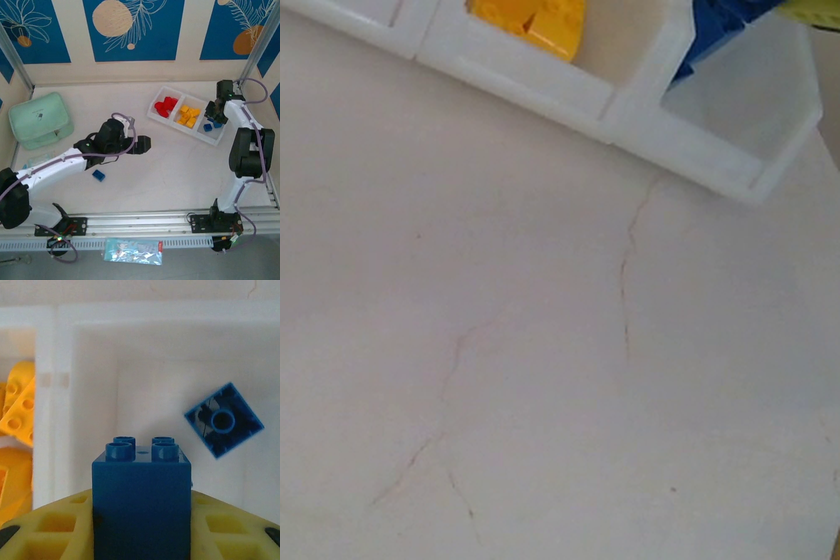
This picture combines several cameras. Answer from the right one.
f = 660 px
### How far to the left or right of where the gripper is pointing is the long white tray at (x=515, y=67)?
Around 0.9 cm right.

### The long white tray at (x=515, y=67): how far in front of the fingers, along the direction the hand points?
27.2 cm ahead.

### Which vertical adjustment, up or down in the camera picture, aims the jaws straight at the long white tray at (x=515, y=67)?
Shift up.

